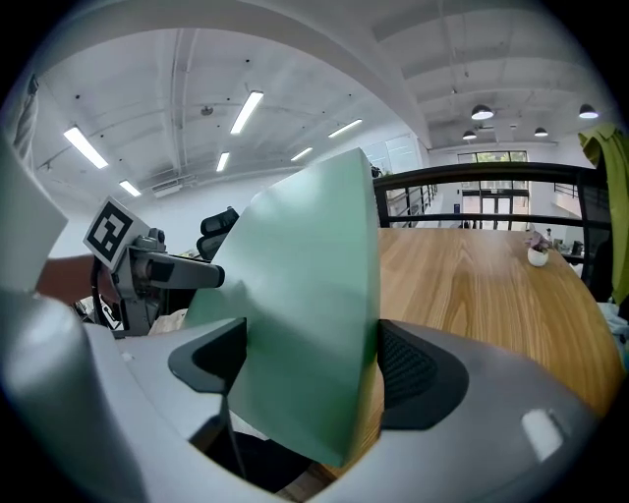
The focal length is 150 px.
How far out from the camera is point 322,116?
3.739 m

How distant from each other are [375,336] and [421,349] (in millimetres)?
34

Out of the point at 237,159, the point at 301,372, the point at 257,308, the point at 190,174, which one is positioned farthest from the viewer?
the point at 237,159

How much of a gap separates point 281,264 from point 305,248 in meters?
0.022

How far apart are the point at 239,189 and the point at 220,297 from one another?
5.982 metres

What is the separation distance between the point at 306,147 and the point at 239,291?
670.8 cm

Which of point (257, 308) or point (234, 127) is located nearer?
point (257, 308)

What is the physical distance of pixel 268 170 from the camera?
18.403ft

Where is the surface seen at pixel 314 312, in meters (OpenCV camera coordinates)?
(0.000, 0.038, 0.083)

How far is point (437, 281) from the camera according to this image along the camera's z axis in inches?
10.87

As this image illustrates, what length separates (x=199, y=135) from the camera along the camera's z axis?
2531mm

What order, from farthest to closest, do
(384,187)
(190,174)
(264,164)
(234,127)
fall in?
(264,164)
(190,174)
(234,127)
(384,187)

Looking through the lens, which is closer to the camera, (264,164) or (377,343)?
(377,343)

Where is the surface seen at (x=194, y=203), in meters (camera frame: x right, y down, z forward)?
(-3.947, -1.454, 3.996)

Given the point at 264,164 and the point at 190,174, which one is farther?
the point at 264,164

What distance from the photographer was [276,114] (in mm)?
3059

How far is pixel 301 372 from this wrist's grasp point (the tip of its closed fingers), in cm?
4.2

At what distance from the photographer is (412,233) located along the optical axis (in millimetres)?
569

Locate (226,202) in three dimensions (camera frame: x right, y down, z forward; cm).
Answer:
(-311.1, -160.4, 471.0)

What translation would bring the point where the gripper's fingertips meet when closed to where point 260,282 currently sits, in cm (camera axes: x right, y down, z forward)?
(-3.4, -2.6, 0.3)

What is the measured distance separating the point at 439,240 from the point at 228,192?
588.5 centimetres

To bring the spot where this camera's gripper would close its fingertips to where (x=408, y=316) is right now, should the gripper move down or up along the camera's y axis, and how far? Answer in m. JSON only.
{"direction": "down", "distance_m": 0.071}

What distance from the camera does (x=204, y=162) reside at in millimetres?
3864

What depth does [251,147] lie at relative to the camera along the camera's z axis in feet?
13.996

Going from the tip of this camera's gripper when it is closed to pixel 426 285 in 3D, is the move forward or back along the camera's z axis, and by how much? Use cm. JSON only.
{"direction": "forward", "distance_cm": 17.4}

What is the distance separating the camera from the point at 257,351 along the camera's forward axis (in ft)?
0.280

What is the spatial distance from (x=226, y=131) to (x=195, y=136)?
0.815 metres
